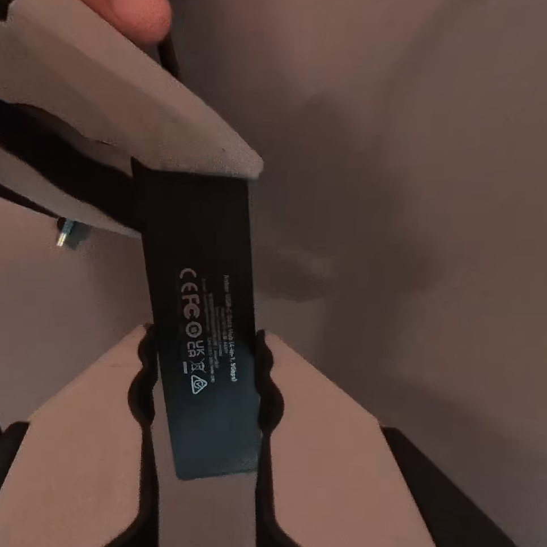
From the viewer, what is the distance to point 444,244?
0.630 feet

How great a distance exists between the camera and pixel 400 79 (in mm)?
197

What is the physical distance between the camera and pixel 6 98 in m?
0.124

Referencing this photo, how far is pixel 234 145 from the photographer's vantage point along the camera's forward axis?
126 mm

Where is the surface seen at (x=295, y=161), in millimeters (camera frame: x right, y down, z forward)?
(7, -42, 206)

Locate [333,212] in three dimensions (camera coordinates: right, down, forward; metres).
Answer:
(0.022, -0.022, 0.202)

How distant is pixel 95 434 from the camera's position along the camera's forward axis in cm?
8.2

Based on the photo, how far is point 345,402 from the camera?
0.330 ft

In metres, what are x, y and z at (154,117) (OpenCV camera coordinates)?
(-0.030, -0.036, 0.118)

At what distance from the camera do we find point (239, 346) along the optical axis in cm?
14.7

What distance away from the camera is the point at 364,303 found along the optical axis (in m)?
0.198

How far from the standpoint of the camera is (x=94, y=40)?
4.40 inches
